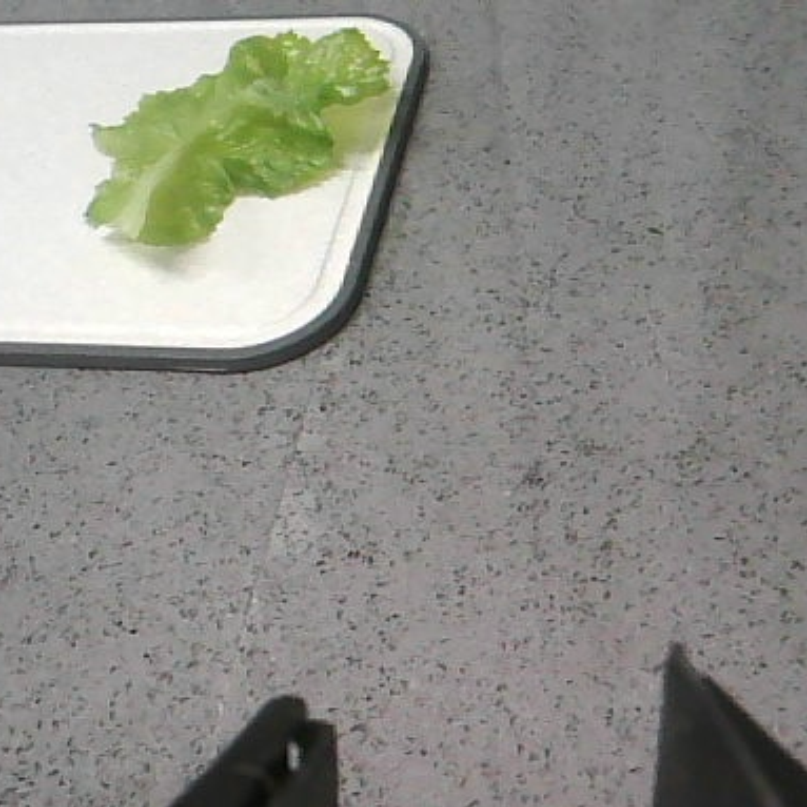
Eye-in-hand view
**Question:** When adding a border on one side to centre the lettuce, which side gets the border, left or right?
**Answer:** left

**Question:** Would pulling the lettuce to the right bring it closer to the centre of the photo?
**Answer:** yes

